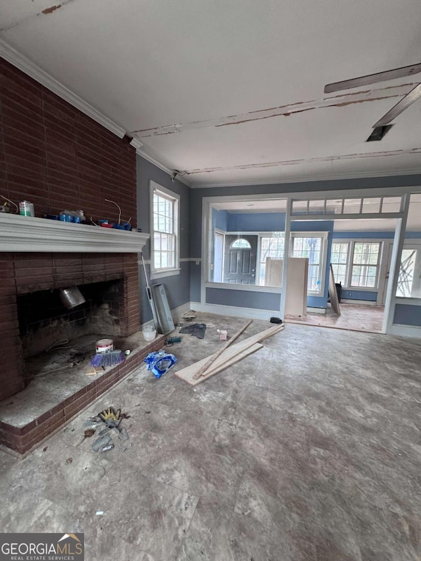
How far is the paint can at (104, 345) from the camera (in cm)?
251.0
